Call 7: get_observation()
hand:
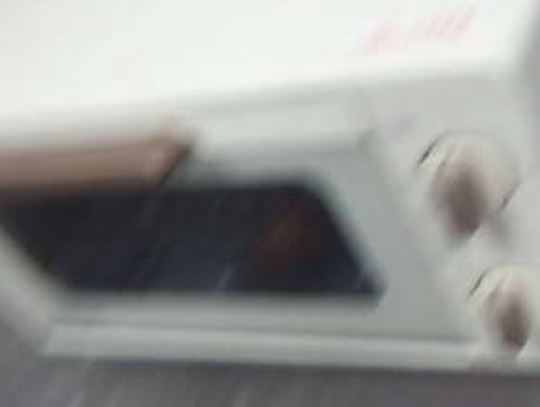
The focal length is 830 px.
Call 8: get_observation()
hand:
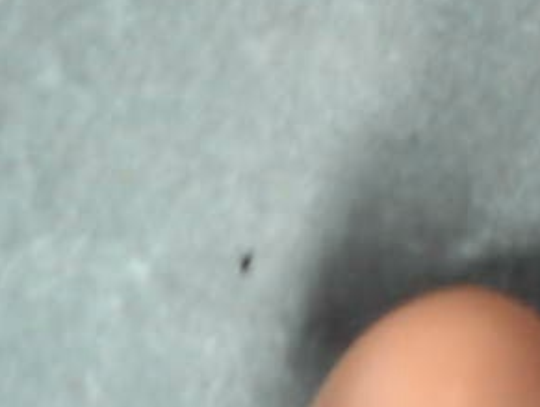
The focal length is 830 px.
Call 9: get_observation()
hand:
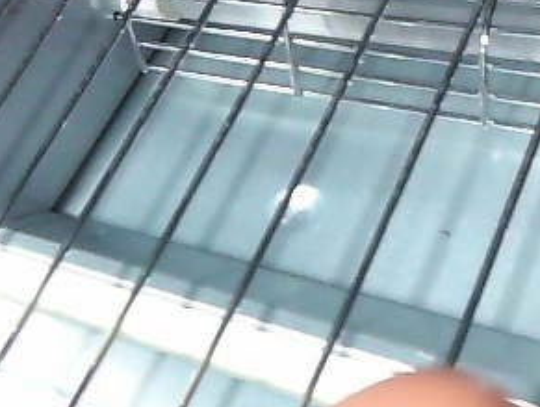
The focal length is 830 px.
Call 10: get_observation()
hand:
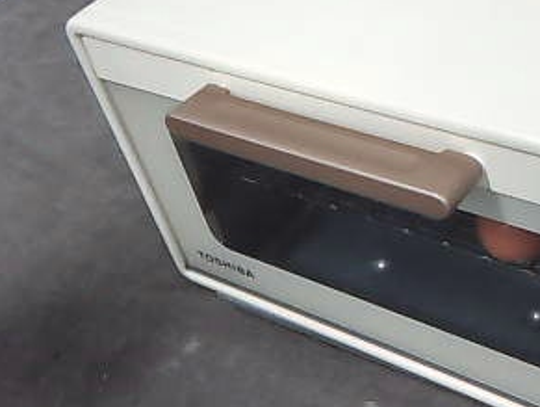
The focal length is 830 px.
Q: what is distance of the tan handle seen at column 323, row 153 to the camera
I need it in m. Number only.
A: 0.327
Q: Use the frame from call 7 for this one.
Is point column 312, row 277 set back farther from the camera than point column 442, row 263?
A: yes
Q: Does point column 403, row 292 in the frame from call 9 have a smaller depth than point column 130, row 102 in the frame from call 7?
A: yes
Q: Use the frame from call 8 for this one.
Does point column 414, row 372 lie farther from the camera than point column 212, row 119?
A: no
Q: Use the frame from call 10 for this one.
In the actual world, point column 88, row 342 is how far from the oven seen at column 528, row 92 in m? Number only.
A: 0.335
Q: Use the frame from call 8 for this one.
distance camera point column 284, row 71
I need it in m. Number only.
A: 0.158
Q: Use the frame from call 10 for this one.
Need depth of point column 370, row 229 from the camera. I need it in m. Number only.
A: 0.518
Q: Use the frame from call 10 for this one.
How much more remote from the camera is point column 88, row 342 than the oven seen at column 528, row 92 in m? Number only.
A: 0.233
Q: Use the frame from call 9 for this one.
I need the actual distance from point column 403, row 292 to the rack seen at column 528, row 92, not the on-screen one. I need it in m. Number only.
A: 0.070
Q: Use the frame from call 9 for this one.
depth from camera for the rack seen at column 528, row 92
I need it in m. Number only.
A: 0.233
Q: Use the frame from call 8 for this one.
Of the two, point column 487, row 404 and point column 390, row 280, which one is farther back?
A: point column 390, row 280
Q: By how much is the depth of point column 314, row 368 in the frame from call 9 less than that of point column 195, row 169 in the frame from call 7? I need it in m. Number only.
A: 0.184
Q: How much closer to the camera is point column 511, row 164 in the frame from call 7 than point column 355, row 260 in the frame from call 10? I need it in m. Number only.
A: 0.206
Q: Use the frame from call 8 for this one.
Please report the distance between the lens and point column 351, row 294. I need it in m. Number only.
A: 0.149
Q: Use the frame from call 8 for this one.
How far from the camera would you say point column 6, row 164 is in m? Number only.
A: 0.174
